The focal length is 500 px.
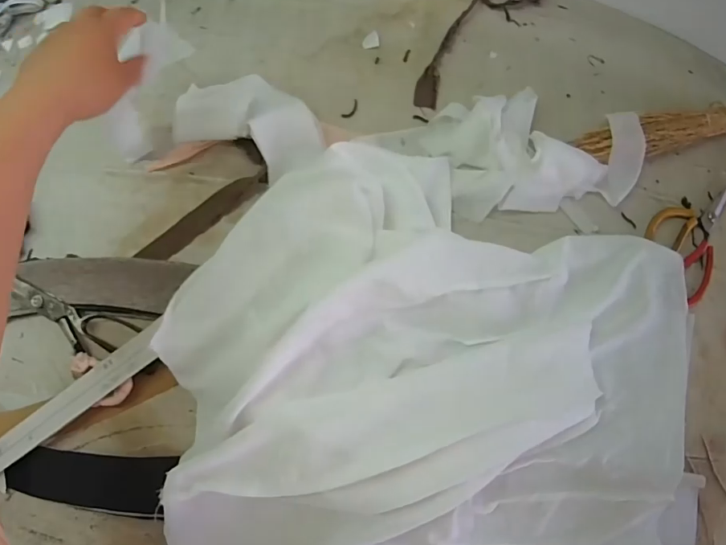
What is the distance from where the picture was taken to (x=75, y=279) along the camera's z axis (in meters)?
0.44

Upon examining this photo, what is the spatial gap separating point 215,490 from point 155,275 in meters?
0.21

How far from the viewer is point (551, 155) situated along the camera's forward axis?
442 millimetres

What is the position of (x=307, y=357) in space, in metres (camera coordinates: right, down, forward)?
(-0.046, 0.072, 0.412)

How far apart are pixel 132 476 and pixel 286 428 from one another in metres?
0.37

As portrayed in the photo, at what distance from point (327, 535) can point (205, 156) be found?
37.9 centimetres

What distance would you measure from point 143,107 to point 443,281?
0.36m

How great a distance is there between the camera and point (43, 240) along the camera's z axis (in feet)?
1.48

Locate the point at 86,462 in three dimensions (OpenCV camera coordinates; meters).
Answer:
(-0.400, 0.285, 0.615)

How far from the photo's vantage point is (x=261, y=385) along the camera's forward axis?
1.320ft

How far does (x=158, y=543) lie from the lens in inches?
16.42

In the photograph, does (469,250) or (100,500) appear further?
(100,500)

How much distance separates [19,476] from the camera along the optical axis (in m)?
0.58

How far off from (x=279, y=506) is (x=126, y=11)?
0.43 metres

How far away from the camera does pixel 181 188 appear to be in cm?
46.6

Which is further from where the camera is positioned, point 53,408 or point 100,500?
point 100,500

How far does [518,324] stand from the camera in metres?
0.43

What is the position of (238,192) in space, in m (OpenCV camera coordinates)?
(-0.117, -0.077, 0.458)

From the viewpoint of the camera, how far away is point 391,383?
1.360ft

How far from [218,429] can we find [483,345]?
242 millimetres
